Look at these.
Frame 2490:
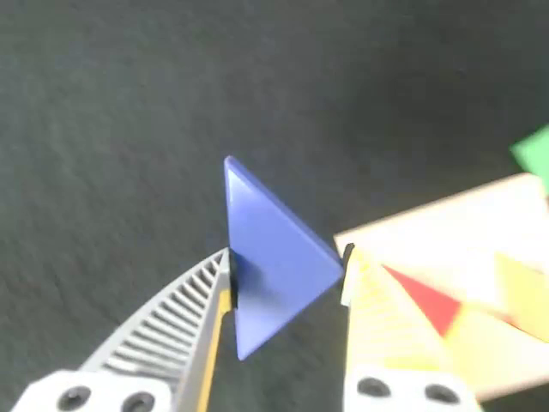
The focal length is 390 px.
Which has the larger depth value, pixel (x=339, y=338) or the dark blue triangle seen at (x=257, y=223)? pixel (x=339, y=338)
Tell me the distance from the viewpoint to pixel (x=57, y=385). 71 mm
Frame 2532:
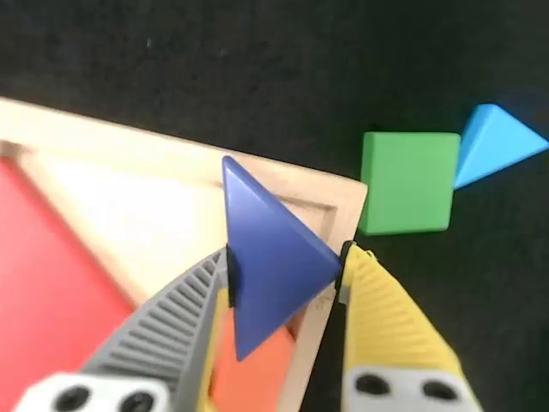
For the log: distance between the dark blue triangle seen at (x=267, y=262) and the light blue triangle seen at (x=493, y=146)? 100 mm
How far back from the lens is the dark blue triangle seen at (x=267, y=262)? 118 mm
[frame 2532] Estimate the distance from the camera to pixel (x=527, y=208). 171 mm
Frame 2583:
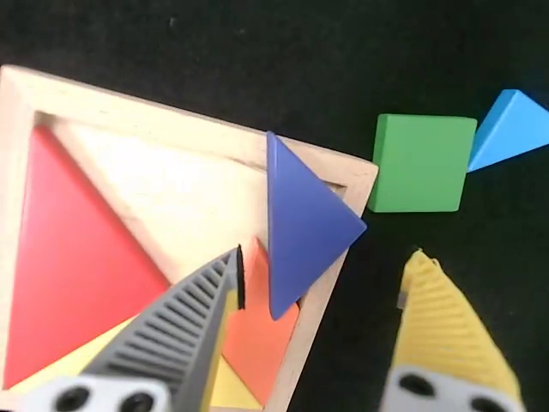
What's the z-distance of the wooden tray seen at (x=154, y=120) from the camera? 122 mm
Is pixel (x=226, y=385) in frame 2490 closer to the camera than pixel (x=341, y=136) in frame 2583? no
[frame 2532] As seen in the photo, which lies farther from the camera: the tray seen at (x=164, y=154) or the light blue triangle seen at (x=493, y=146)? the light blue triangle
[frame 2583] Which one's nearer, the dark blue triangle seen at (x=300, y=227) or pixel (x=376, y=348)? the dark blue triangle seen at (x=300, y=227)
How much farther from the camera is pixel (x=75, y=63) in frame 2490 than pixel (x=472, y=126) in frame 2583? 110 mm
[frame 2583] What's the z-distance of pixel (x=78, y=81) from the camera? 121 mm
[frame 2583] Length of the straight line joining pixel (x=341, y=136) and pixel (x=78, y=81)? 90 mm
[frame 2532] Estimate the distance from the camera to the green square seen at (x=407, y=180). 140 mm
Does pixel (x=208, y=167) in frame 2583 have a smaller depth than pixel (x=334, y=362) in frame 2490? yes
